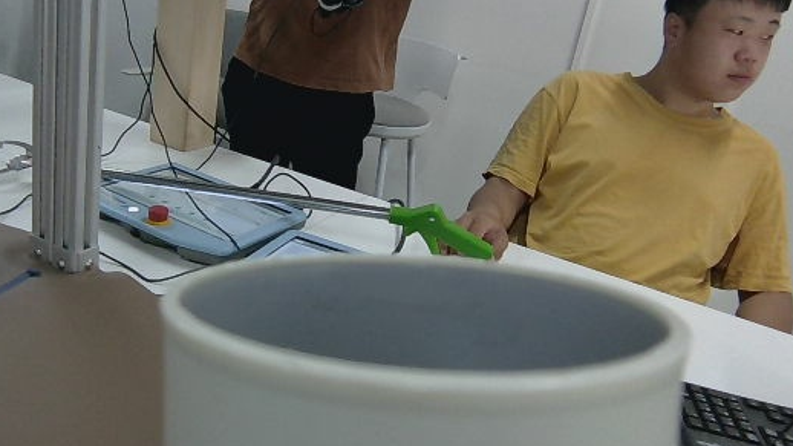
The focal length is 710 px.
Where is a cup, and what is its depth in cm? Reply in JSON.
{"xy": [368, 408], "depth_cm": 9.3}
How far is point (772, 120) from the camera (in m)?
2.06
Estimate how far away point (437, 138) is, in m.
2.55
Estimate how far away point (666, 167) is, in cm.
131.0
